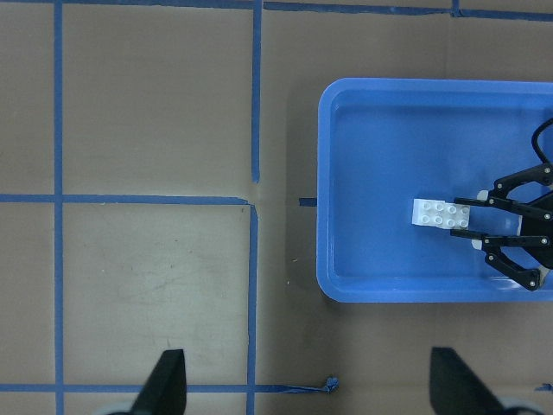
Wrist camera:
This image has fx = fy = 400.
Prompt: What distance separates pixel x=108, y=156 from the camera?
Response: Pixel x=108, y=156 sits about 19 inches away.

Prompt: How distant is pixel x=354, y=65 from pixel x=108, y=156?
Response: I'd say 12 inches.

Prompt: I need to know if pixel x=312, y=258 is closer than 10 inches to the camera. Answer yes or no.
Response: no

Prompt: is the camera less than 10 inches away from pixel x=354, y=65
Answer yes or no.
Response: no

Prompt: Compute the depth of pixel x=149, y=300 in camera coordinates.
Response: Close to 20 inches.

